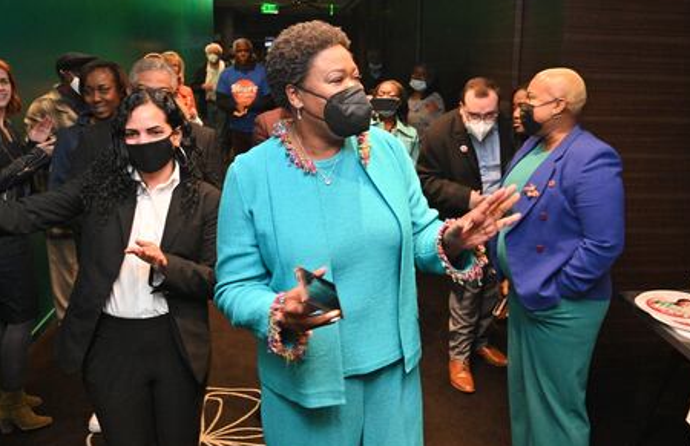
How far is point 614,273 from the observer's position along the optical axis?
3.91 m

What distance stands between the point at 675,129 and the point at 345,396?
10.0ft

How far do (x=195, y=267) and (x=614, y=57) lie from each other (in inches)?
107

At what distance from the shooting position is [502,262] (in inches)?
108

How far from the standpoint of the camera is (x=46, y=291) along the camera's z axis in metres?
4.77

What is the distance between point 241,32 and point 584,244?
2065cm

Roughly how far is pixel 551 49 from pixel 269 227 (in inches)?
115

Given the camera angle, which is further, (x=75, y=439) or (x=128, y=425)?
(x=75, y=439)

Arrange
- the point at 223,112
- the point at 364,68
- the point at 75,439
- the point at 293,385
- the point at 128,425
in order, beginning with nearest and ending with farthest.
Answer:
the point at 293,385, the point at 128,425, the point at 75,439, the point at 223,112, the point at 364,68

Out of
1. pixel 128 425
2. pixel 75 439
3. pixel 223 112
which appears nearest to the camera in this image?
pixel 128 425

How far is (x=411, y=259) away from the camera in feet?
5.53

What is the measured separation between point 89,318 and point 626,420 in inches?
107

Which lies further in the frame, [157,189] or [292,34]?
[157,189]

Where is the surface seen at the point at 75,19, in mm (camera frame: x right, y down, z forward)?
(-2207, -1674, 5565)

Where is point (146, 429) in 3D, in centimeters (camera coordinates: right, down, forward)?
(-62, 65, 218)

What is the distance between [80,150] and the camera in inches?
110

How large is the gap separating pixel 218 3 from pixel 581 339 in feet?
57.2

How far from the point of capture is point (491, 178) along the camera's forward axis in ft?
12.4

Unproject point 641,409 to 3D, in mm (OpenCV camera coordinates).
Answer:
(1565, 985, 3588)

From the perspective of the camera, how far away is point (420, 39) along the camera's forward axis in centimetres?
824

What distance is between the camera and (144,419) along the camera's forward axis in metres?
2.17

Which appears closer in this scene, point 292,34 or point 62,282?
point 292,34

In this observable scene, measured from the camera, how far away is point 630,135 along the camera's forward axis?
378 cm
